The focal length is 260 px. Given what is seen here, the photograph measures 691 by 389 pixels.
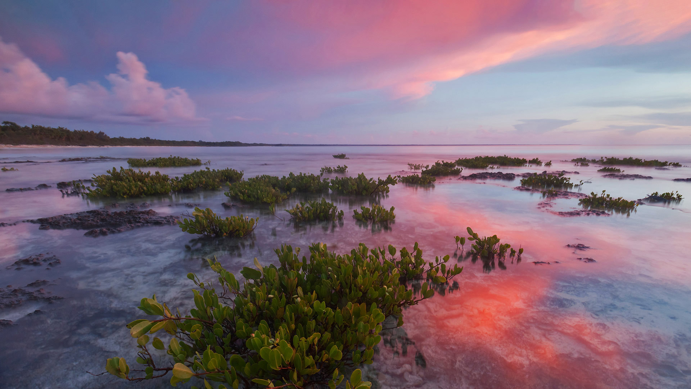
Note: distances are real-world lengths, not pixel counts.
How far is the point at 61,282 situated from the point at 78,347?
1780 mm

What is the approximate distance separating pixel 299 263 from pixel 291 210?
4.06 meters

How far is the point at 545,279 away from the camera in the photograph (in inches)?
151

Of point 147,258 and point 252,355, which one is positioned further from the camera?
point 147,258

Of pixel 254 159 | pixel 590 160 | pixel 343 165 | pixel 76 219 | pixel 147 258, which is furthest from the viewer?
pixel 254 159

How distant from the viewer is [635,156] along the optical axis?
125 ft

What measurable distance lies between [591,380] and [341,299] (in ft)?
7.51

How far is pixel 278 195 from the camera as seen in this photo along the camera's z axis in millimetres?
8836

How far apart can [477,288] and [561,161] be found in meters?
34.0

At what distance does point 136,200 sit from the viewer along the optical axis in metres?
8.95

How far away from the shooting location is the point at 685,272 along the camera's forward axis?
4031mm

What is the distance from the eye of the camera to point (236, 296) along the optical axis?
256 cm

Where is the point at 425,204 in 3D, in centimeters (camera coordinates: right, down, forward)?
(270, 32, 873)

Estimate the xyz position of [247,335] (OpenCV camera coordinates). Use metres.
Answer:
(-0.83, 1.19, 2.18)

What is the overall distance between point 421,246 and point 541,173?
15153 mm

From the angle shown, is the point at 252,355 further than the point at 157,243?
No

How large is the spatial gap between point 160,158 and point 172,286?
22.8 meters

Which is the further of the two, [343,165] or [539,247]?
[343,165]

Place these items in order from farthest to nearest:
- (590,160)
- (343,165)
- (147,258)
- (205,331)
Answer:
(590,160) → (343,165) → (147,258) → (205,331)

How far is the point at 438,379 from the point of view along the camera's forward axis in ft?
7.48

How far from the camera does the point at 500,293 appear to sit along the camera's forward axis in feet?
11.5

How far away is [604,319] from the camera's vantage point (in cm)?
298

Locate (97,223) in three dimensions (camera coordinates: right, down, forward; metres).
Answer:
(-5.75, 0.67, 6.02)
